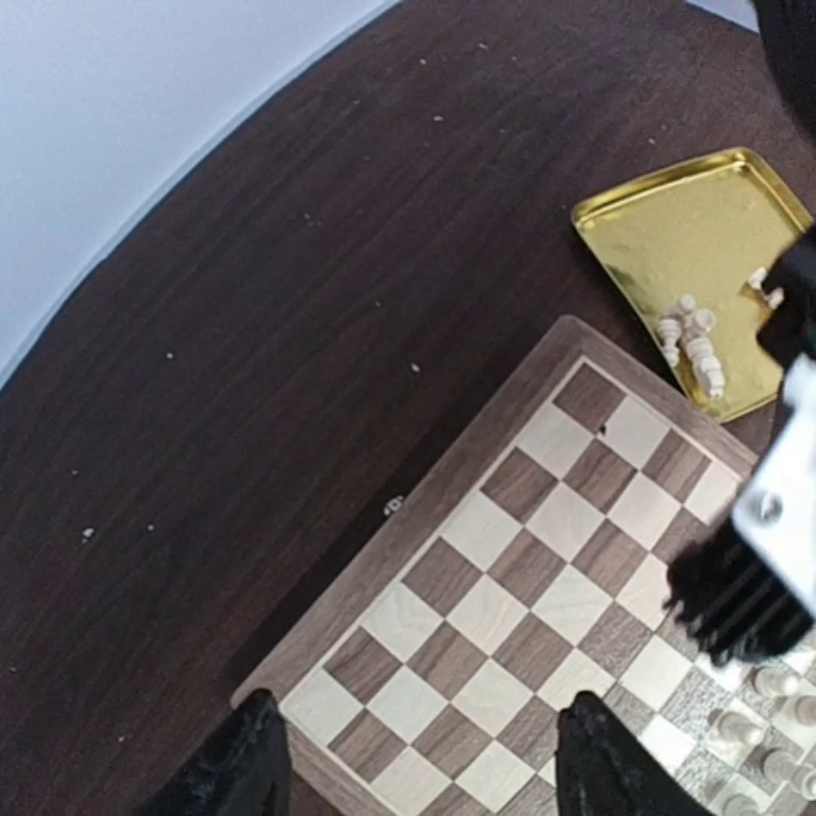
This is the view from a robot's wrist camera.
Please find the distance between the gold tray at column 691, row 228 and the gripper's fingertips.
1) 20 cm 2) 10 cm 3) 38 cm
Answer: 3) 38 cm
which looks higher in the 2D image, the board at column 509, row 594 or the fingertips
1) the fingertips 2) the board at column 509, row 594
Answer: 2) the board at column 509, row 594
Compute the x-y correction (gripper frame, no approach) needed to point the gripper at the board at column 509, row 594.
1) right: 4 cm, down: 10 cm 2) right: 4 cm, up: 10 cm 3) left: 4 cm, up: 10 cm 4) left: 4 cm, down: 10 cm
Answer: 1) right: 4 cm, down: 10 cm
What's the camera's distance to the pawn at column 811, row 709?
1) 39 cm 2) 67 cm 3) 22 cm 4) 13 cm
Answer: 3) 22 cm
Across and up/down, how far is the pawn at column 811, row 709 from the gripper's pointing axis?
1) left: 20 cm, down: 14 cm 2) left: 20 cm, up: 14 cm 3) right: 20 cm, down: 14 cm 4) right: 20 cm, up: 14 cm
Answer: 3) right: 20 cm, down: 14 cm
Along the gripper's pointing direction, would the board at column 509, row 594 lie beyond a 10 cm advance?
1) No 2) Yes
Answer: 2) Yes
